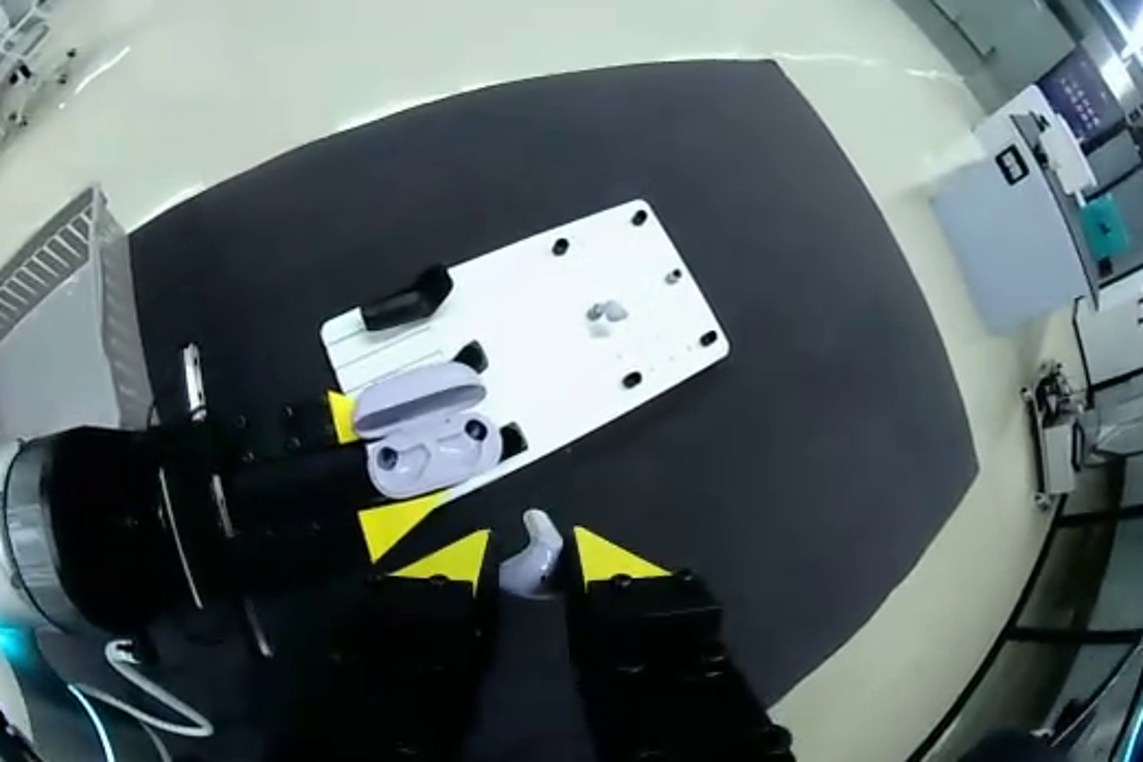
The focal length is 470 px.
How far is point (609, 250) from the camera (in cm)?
37.9
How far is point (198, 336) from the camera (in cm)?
30.2
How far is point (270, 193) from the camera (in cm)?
34.0
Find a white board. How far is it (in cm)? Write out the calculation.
Location: (561, 366)
Edge pixels: (485, 256), (570, 443)
Span in pixels = √((570 − 485)² + (443 − 256)²) = 205 px
Actual span ≈ 15.9 cm
Distance from the camera = focal length × actual span / span in pixels = 470 × 15.9 / 205 = 36.5 cm
